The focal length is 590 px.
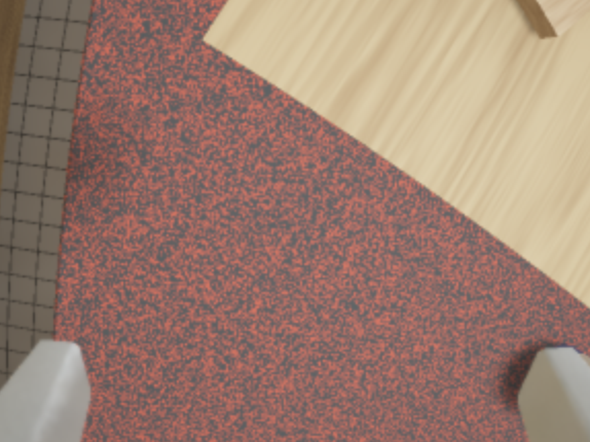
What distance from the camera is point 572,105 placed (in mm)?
325

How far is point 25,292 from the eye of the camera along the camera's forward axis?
3.124 feet

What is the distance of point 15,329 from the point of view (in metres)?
0.962

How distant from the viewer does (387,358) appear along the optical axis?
0.338 metres

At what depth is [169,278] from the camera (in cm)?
30.7

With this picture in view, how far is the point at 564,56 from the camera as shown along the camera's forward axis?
318 mm

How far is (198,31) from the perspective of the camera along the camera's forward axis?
0.283 m

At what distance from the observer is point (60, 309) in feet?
0.984

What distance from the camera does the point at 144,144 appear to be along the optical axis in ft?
0.952
